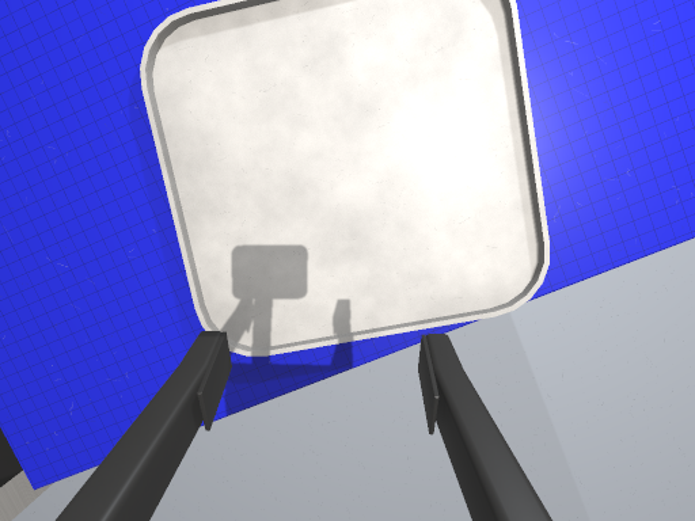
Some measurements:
Q1. Work out how far left or right the tray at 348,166 is from the claw. Use centimeters. Digits only. Count right as positive.
A1. 0.5

Q2. Work out how far left or right point 353,320 is from the claw. Use centimeters. Digits only. Use signs: + is right.
A2. 1.1

Q3. Work out how far left or right point 139,71 is from the claw. Use centimeters. Digits only. Count right as positive.
A3. -18.1

Q4. Work out how far left or right point 668,3 is from the claw. Use centimeters. Digits only. Count right as positive.
A4. 26.9

Q5. Would the hand remain short of the tray following a 40 centimeters forward move along its axis?
A5. No.

